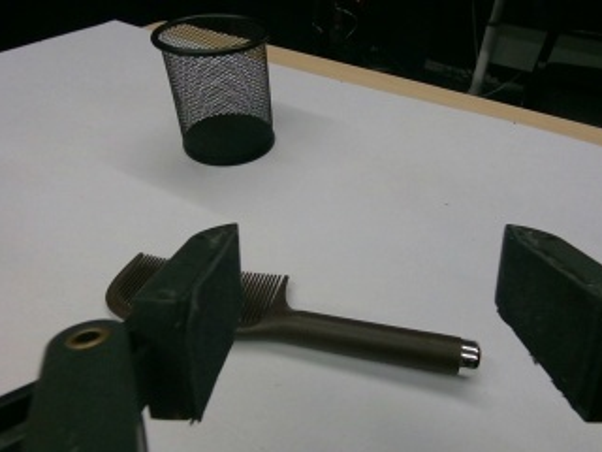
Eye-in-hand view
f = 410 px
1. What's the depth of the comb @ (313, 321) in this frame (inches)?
8.6
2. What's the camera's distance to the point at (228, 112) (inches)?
12.8
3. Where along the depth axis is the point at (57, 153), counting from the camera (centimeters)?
37.5
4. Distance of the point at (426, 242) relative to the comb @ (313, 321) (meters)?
0.110
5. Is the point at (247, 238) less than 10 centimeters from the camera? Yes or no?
no
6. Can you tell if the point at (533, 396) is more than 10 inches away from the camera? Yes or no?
no
